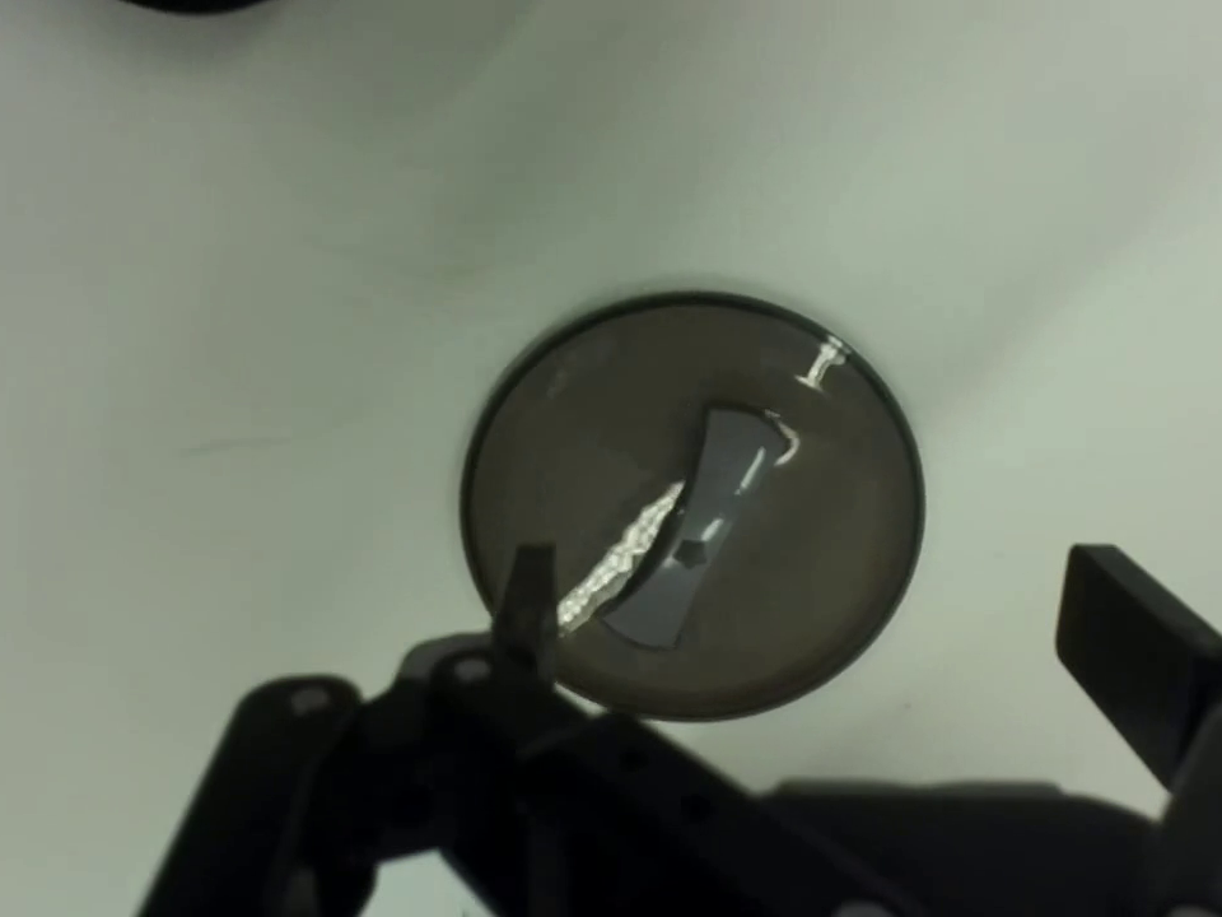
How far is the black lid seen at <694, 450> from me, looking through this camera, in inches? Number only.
8.9

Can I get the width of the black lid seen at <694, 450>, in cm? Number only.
11.5

